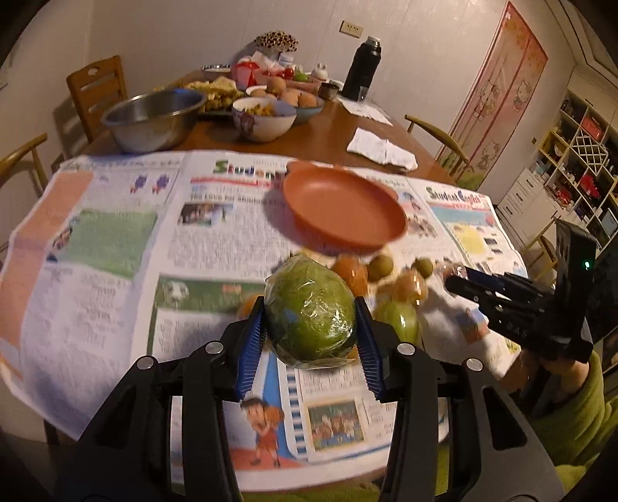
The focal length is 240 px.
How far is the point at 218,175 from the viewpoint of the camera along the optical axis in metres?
0.280

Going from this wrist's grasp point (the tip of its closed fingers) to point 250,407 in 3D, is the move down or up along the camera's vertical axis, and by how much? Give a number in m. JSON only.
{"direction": "down", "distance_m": 0.077}

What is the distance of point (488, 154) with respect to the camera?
5.393ft

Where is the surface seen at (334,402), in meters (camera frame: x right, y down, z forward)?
(0.020, 0.116, 0.149)

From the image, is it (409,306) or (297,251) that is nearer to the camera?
(409,306)

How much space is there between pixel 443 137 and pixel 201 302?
1404mm

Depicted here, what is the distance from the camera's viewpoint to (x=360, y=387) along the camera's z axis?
161 mm

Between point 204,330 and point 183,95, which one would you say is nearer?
point 204,330

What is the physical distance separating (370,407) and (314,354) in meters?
0.112

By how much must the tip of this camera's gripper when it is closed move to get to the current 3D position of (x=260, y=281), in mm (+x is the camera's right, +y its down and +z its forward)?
(-42, -4, 75)

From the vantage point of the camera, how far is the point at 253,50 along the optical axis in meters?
0.822

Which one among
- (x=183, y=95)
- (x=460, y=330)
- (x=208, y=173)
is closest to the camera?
(x=460, y=330)

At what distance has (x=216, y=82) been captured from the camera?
47.5cm

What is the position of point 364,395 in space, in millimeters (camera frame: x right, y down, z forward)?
(44, 117, 156)

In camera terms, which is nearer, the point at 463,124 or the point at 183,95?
the point at 183,95

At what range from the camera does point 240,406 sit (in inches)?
5.24

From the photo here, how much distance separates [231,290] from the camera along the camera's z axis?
0.630ft

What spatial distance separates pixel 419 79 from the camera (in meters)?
1.079

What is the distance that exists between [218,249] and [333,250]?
0.384ft

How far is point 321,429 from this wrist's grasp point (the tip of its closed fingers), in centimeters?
9.6

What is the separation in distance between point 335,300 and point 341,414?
11.0cm

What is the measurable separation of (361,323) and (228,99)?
55.2 cm

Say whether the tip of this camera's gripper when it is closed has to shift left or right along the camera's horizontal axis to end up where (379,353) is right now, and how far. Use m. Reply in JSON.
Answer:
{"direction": "right", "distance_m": 0.025}

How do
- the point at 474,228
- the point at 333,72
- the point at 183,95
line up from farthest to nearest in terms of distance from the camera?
the point at 333,72 → the point at 474,228 → the point at 183,95

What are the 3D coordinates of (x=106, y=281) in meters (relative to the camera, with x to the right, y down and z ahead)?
(-0.185, 0.032, 0.157)

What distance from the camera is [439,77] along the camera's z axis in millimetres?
1063

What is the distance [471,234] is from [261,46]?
3.465 feet
